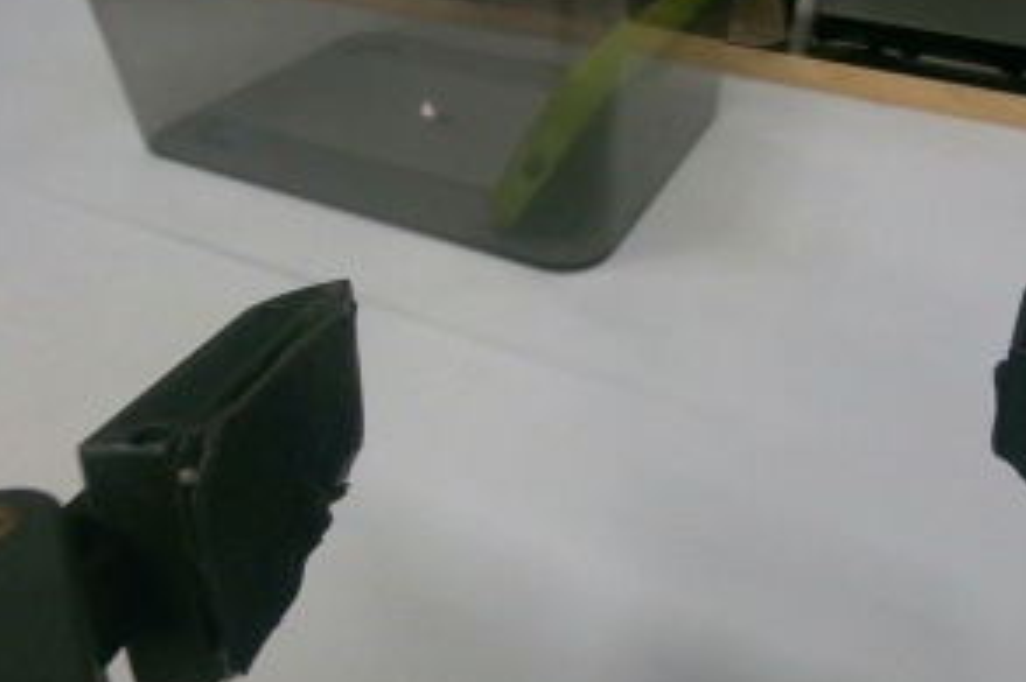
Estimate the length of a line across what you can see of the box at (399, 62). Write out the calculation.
Physical size ≈ 24.7 cm
Edges: (112, 53), (717, 74)
Size in the image = √((717 - 112)² + (74 - 53)²) = 605 px
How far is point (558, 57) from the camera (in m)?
0.221
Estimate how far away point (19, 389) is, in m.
0.222
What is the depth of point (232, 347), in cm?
7.5
